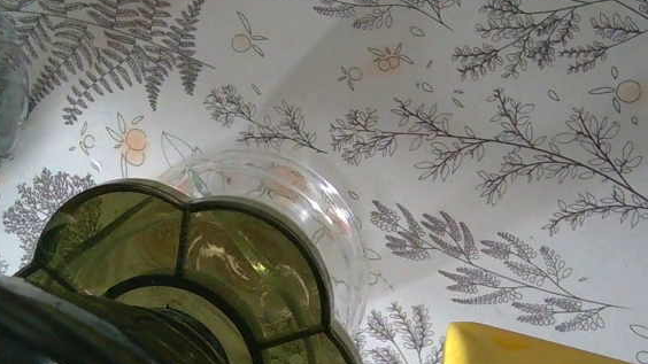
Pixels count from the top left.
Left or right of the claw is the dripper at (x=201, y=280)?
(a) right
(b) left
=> (b)
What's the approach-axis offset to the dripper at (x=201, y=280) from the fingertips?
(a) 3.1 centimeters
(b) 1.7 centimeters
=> (b)
